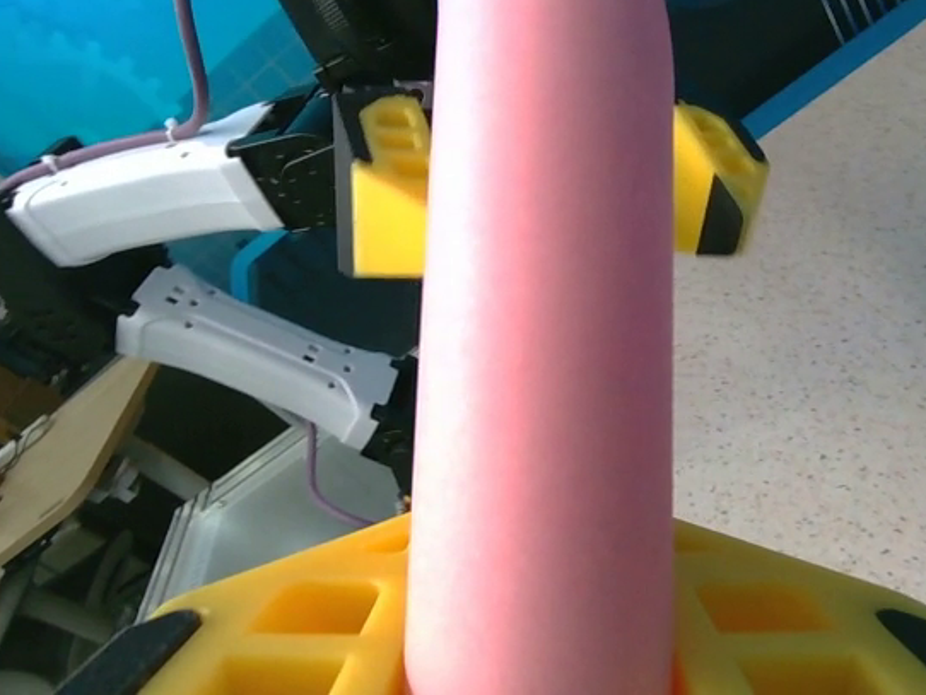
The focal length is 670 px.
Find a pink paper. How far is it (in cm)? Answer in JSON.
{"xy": [542, 525], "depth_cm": 5.3}
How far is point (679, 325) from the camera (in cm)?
61.0
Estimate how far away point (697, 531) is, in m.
0.080
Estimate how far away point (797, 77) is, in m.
0.795
